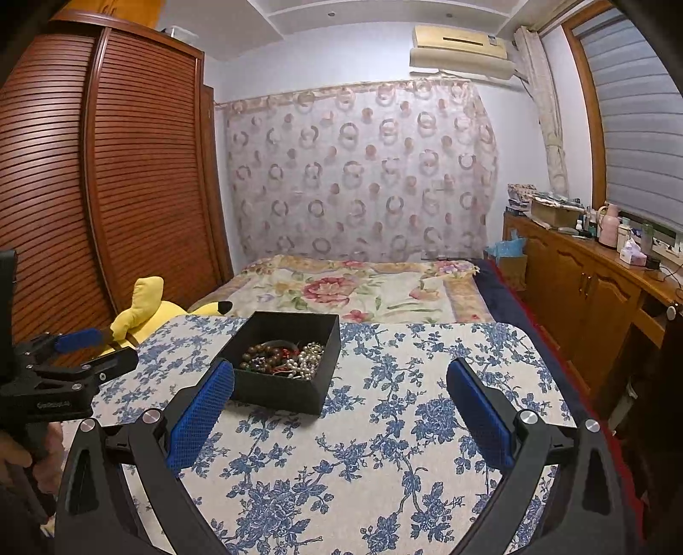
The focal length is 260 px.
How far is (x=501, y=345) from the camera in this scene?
330 millimetres

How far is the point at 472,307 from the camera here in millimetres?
974

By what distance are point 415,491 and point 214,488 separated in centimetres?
18.5

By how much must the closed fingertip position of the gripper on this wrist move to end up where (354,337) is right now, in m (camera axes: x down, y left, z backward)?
(0.039, -0.021, -0.267)

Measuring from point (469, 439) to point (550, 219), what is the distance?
1682 mm

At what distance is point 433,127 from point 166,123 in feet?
6.079

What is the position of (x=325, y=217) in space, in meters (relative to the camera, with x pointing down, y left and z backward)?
(-0.589, 0.118, -2.162)

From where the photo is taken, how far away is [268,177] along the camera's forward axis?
208.5cm

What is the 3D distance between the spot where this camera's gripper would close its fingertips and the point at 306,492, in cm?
15.5

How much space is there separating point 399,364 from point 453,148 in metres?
2.034

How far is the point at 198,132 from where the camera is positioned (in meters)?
1.086

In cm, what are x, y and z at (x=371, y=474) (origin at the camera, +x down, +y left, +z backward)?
(16.8, -2.9, -19.3)

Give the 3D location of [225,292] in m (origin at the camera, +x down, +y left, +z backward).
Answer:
(0.020, 0.562, -1.204)

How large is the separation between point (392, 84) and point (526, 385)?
2.244 meters

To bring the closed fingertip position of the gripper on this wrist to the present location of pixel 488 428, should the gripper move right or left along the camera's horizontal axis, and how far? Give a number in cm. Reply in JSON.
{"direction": "right", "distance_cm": 4.8}

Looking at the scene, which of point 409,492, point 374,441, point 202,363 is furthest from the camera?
point 202,363

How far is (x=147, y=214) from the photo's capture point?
86.0cm

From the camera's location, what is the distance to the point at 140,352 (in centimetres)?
37.6

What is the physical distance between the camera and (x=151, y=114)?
2.413 feet

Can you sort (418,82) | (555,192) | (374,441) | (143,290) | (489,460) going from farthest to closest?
(418,82)
(555,192)
(143,290)
(374,441)
(489,460)

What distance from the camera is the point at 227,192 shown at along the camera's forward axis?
2.151 meters

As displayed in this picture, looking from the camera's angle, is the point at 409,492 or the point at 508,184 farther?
the point at 508,184

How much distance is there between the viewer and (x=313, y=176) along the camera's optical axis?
6.688 feet

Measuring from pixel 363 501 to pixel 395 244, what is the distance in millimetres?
2119

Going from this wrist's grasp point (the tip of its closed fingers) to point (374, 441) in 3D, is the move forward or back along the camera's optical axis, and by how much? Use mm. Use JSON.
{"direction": "forward", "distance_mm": 98}

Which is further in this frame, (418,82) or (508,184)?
(508,184)

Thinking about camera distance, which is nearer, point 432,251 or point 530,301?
point 530,301
